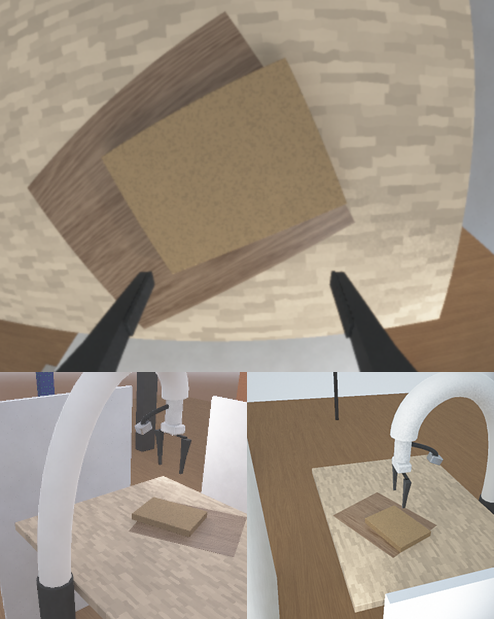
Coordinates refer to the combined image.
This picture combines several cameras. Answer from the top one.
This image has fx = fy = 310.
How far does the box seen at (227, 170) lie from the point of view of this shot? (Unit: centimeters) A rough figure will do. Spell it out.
Twenty-eight centimetres.
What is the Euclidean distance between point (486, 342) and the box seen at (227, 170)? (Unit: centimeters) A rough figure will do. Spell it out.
Two hundred one centimetres.
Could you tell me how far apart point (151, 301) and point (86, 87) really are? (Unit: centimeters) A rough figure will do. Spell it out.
Twenty-seven centimetres.
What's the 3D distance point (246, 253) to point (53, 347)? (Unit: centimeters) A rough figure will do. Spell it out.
One hundred ninety-four centimetres.
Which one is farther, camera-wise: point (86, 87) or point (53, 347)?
Point (53, 347).
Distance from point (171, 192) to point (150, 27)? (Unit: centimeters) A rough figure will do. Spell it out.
Seventeen centimetres.
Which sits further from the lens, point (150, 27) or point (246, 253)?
Point (246, 253).
